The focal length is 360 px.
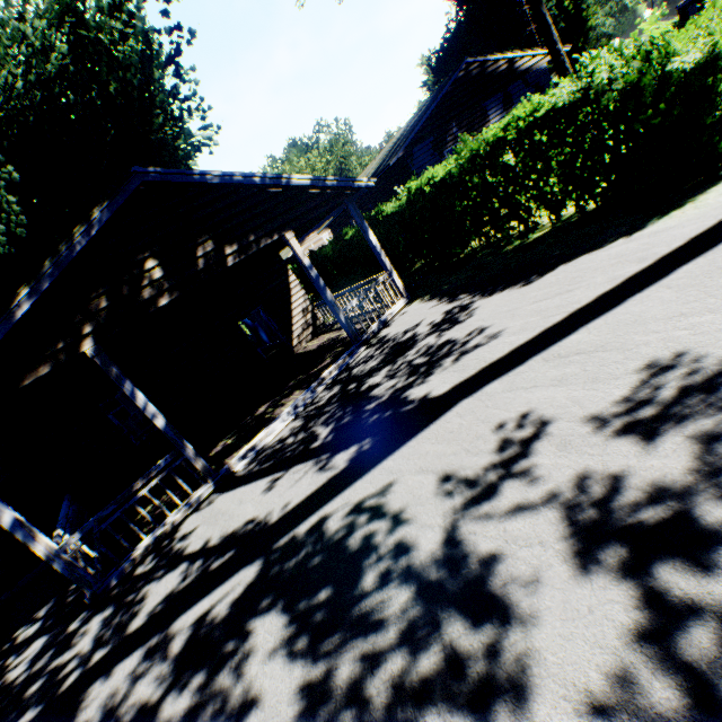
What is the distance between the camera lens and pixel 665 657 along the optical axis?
200cm

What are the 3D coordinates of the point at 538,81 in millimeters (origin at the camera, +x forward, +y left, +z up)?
(20438, -10059, 15807)

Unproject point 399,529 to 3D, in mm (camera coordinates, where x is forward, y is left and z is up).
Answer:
(3834, -413, -1791)

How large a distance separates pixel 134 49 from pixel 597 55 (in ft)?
50.3

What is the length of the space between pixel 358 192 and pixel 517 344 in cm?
739

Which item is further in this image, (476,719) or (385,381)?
(385,381)

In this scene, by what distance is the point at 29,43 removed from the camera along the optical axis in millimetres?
13195

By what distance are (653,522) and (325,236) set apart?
52.3 metres

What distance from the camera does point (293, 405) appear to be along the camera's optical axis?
869 centimetres

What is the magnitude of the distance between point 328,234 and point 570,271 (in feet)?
158

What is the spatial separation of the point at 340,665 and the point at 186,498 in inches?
236

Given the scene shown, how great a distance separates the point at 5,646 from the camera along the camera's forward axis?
6891mm

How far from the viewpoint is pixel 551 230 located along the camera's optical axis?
375 inches

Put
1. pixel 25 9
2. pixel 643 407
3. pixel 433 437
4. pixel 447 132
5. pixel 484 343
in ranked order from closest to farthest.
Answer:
pixel 643 407, pixel 433 437, pixel 484 343, pixel 25 9, pixel 447 132

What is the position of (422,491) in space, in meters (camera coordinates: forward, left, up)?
(4.12, -0.70, -1.49)

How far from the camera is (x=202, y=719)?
10.7 feet

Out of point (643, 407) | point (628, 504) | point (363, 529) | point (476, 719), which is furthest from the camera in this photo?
point (363, 529)

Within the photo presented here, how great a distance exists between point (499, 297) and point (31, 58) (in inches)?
688

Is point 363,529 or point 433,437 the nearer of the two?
point 363,529

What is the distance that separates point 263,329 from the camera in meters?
19.4

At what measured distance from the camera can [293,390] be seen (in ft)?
32.9

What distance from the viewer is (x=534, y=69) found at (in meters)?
20.2

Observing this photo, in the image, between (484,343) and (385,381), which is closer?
(484,343)
